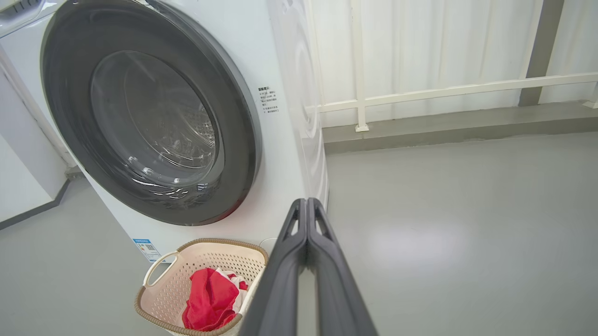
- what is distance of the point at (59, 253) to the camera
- 93.1 cm
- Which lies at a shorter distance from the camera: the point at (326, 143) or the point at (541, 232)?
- The point at (541, 232)
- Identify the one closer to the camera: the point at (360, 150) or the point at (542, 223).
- The point at (542, 223)
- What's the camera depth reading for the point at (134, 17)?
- 34.7 cm
